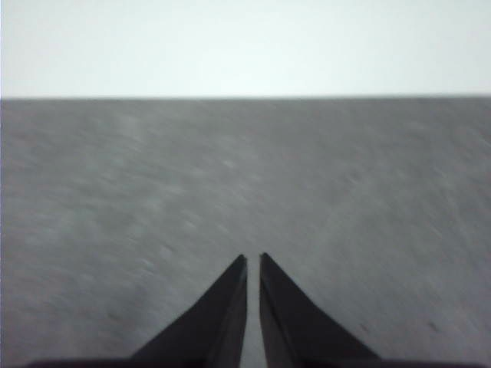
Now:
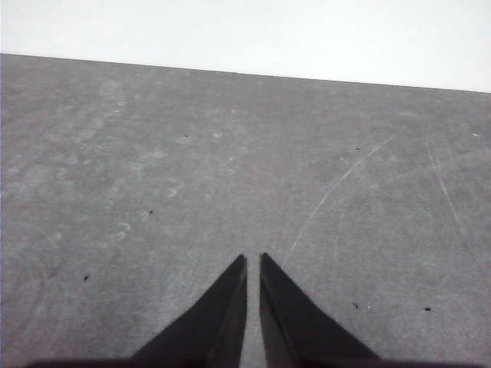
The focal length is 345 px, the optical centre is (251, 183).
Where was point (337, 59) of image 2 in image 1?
[343, 77]
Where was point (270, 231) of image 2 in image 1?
[280, 257]
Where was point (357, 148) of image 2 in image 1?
[365, 166]
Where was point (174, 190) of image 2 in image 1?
[191, 222]
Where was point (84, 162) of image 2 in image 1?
[110, 201]
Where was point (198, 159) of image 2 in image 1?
[212, 190]
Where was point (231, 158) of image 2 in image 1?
[243, 186]
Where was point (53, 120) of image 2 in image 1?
[81, 162]
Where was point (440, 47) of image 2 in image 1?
[446, 56]
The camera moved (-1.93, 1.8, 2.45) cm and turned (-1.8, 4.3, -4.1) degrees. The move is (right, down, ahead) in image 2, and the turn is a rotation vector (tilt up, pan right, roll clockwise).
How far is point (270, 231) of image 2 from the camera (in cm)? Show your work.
Match in image 1: (280, 257)
Lens distortion: small
Corrected for the turn = (280, 257) rotated by (1.8, -4.3, 4.1) degrees = (249, 246)
Disparity in x = 249 − 270 = -21 px
Pixels from centre = 249 − 251 = -2 px
Depth = (focal length × move right − pixels from centre × move ahead) ÷ disparity = (345 × (-1.93) − (-2) × 2.45) ÷ (-21) = (-665.85 − (-4.9)) ÷ (-21) = -660.95 ÷ (-21) = 31.5 cm
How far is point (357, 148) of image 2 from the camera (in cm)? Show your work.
Match in image 1: (365, 166)
Lens distortion: small
Corrected for the turn = (365, 166) rotated by (1.8, -4.3, 4.1) degrees = (338, 163)
Disparity in x = 338 − 357 = -19 px
Pixels from centre = 338 − 251 = 87 px
Depth = (focal length × move right − pixels from centre × move ahead) ÷ disparity = (345 × (-1.93) − 87 × 2.45) ÷ (-19) = (-665.85 − 213.15) ÷ (-19) = -879 ÷ (-19) = 46.3 cm
